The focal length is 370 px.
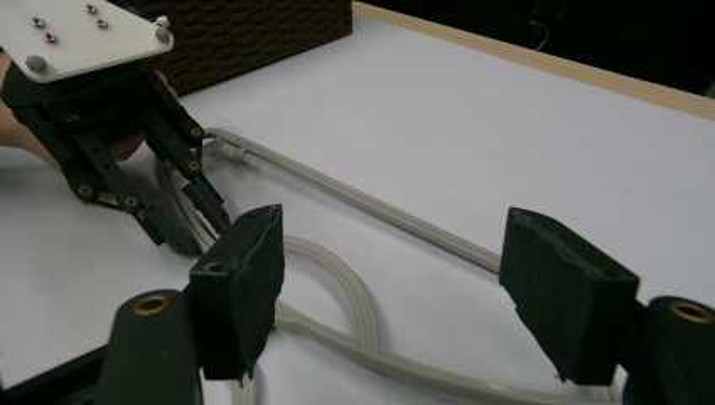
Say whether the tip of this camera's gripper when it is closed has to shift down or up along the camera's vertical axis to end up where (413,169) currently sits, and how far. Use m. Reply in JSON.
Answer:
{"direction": "up", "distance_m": 0.035}

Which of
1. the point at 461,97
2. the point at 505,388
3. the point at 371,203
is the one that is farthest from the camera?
the point at 461,97

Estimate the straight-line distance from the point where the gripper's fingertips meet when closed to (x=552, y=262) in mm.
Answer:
47

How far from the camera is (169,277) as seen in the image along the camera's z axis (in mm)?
228

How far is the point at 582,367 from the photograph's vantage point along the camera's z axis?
0.236ft

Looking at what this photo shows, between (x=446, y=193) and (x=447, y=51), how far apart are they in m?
0.260

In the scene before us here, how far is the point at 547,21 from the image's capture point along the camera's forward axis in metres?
1.565

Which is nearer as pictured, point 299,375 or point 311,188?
point 299,375

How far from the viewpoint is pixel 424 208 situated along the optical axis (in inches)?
10.20

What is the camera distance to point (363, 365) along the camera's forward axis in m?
0.182

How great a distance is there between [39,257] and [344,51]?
1.235 ft

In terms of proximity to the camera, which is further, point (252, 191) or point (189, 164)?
point (252, 191)

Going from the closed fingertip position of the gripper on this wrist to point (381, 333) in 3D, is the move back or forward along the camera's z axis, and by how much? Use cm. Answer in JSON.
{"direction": "forward", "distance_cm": 8.2}

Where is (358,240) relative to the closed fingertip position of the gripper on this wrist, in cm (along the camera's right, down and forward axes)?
(-0.8, 1.6, 12.9)

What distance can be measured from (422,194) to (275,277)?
192 mm

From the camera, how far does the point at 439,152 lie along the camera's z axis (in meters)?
0.304

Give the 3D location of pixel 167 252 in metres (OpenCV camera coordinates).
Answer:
(-0.126, 0.032, 0.244)

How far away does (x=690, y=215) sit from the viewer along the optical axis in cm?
24.1

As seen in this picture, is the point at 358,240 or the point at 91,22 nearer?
the point at 91,22

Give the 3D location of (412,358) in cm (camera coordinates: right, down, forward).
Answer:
(2.8, 7.8, 18.4)

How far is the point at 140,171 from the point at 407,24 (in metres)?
0.444

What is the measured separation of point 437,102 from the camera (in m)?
0.365

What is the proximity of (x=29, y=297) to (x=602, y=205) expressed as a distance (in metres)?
0.378

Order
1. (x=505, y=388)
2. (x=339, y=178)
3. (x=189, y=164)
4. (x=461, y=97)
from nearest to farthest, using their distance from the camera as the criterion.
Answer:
1. (x=505, y=388)
2. (x=189, y=164)
3. (x=339, y=178)
4. (x=461, y=97)

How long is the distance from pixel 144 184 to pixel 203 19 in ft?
0.619

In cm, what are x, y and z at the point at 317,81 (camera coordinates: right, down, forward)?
(-4.3, -13.6, 40.8)

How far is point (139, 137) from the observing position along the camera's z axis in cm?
24.5
